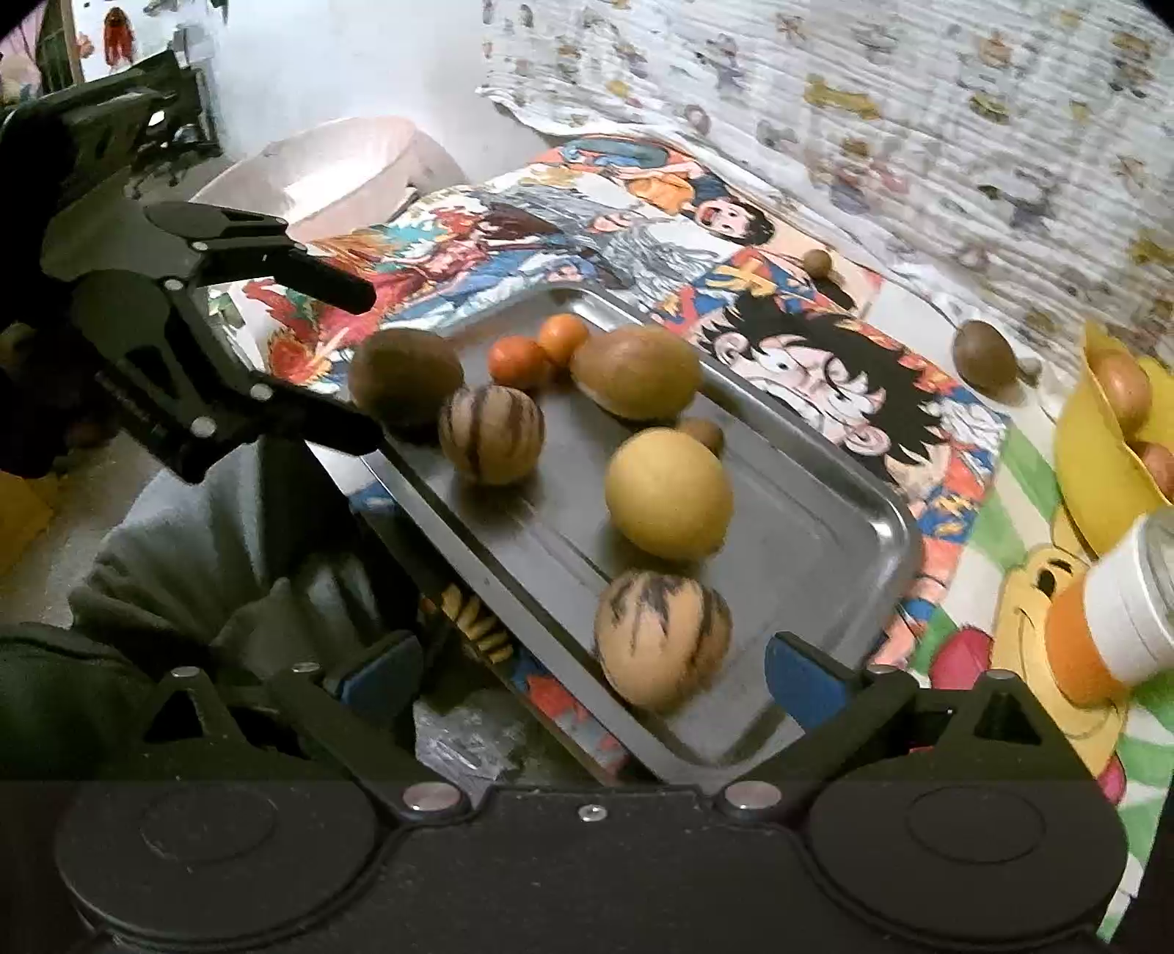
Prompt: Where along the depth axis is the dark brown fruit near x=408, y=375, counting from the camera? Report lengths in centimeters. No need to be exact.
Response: 27 cm

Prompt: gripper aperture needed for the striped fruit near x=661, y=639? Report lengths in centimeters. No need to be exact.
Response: 5 cm

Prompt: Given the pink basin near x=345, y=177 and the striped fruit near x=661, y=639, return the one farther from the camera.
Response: the pink basin

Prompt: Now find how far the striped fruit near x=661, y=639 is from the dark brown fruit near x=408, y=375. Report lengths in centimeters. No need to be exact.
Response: 19 cm

